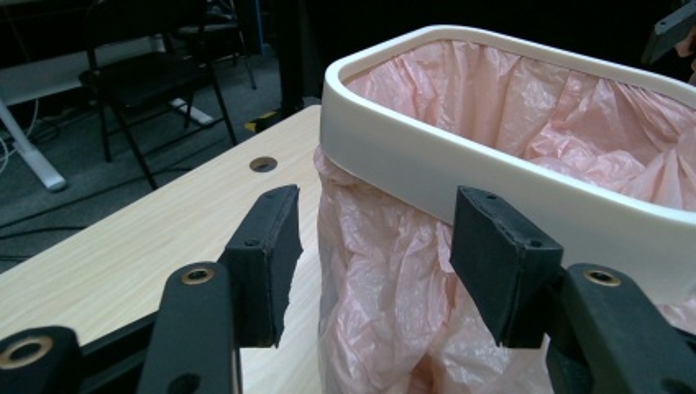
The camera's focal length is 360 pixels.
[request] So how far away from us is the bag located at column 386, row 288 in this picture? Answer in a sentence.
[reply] By my estimate, the bag located at column 386, row 288 is 152 mm from the camera.
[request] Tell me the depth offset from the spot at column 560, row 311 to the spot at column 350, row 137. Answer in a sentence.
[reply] Behind the spot at column 560, row 311, at a greater camera distance, sits the spot at column 350, row 137, by 85 mm.
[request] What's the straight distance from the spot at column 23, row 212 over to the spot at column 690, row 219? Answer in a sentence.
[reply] The spot at column 23, row 212 and the spot at column 690, row 219 sit about 1923 mm from each other.
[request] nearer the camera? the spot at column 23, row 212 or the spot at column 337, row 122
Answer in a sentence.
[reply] The spot at column 23, row 212 and the spot at column 337, row 122 differ in depth, and the closer of them is the spot at column 337, row 122.
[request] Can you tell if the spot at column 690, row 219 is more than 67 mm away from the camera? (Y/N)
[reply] Y
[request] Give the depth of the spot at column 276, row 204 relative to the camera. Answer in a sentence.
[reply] The camera is separated from the spot at column 276, row 204 by 96 mm.
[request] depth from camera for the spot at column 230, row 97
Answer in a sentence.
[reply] In this image, the depth of the spot at column 230, row 97 is roughly 2194 mm.
